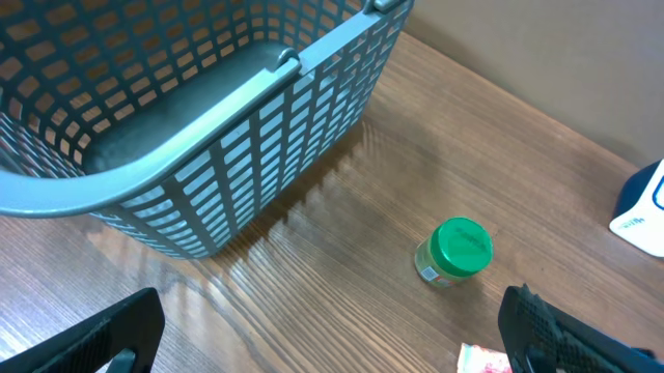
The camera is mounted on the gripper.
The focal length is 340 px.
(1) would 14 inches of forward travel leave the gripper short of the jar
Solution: No.
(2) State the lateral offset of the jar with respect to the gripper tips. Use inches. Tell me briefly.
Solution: About 5.4 inches to the right.
